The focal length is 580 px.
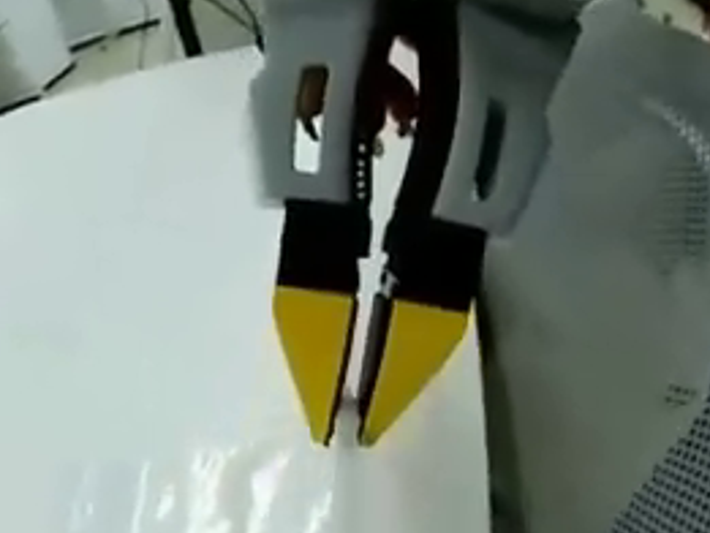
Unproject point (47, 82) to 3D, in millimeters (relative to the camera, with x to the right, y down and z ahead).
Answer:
(-2420, -1551, 4019)

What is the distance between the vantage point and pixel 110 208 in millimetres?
475

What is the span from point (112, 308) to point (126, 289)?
0.062ft

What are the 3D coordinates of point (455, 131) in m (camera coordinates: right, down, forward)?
(0.026, -0.035, 0.144)

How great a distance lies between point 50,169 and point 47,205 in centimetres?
9.4

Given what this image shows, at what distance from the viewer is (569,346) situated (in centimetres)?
27.3

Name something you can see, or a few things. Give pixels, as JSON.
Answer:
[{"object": "thin transparent plastic resealable bag", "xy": [365, 518]}]

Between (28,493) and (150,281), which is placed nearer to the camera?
(28,493)

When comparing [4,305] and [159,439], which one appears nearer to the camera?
[159,439]

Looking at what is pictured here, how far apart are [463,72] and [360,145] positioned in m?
0.033

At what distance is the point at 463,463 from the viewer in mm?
238

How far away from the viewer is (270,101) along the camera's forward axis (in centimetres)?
13.8

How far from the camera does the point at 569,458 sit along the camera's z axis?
238mm

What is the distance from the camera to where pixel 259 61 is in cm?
71.2

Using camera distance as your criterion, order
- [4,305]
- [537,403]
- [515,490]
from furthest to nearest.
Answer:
1. [4,305]
2. [537,403]
3. [515,490]

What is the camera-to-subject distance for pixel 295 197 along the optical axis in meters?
0.144

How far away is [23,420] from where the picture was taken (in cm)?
29.7

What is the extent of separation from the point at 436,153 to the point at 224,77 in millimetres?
603
